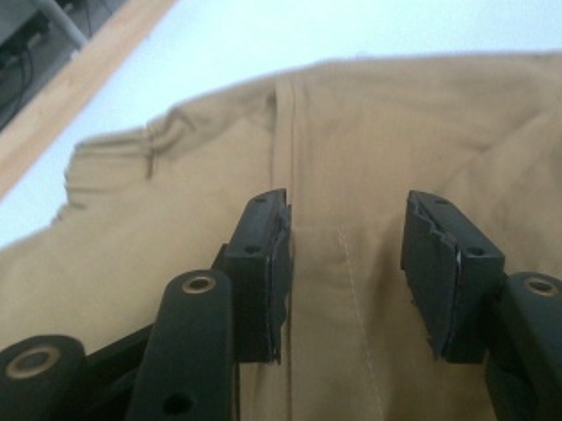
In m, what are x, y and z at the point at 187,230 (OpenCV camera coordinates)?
(-0.031, 0.007, 0.132)

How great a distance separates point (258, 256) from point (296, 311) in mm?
38

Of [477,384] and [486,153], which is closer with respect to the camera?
[477,384]

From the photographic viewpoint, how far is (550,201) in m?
0.091

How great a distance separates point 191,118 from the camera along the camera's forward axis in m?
0.169

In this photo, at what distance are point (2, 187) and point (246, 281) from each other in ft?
0.843

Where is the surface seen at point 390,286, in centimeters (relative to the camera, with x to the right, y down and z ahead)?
(2.9, 2.1, 10.1)

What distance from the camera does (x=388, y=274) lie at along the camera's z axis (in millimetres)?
103

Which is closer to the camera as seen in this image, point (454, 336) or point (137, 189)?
point (454, 336)

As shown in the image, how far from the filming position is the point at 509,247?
90 mm

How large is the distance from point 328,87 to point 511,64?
73 mm

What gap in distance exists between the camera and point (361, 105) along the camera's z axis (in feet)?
0.496

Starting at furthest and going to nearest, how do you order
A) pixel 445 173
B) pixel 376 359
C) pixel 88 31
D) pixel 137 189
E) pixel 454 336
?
1. pixel 88 31
2. pixel 137 189
3. pixel 445 173
4. pixel 376 359
5. pixel 454 336

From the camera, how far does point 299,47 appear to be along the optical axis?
0.666ft

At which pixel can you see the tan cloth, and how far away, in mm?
(326, 157), 134 mm

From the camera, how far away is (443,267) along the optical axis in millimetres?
72

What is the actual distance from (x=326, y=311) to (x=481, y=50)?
0.137 m

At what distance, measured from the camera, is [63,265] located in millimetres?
142
